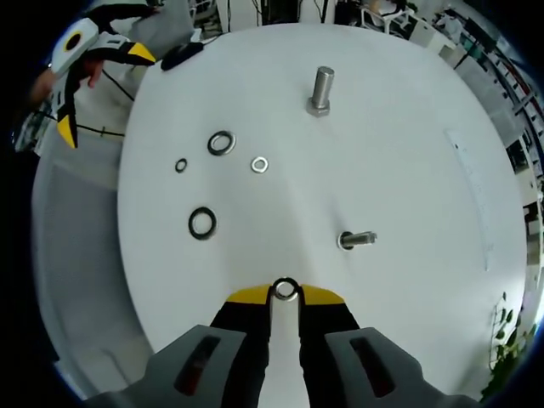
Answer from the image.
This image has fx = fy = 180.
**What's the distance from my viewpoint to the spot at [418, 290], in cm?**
15.2 cm

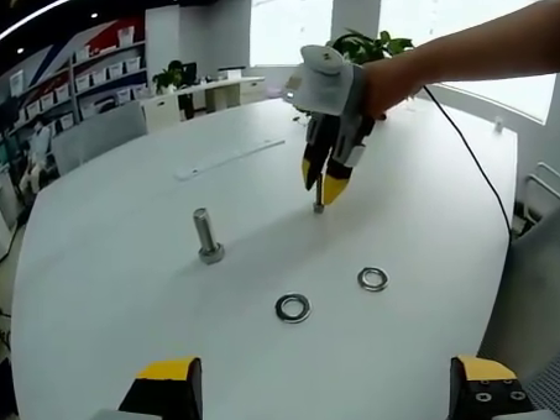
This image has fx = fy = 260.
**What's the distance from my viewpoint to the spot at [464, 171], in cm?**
53.0 cm

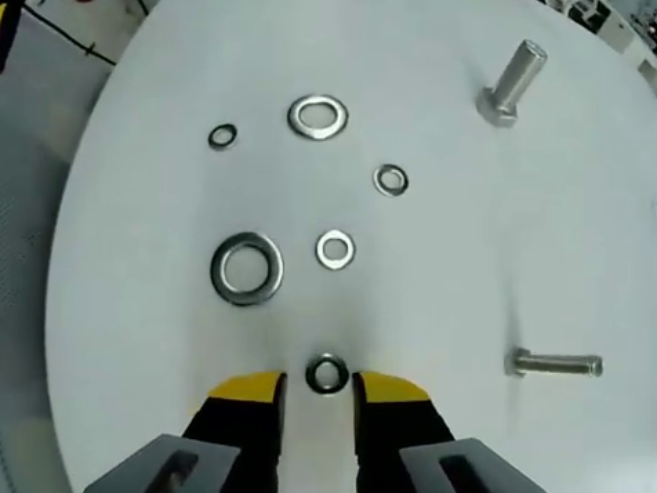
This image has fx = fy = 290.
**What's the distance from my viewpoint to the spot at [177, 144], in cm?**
15.1 cm

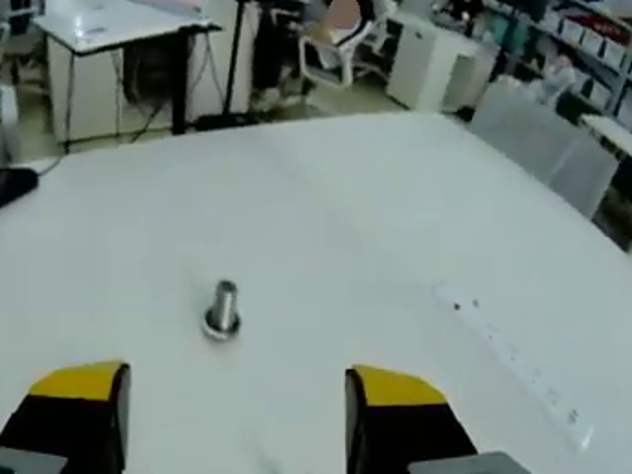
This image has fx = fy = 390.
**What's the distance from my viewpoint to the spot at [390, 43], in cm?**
305.8 cm

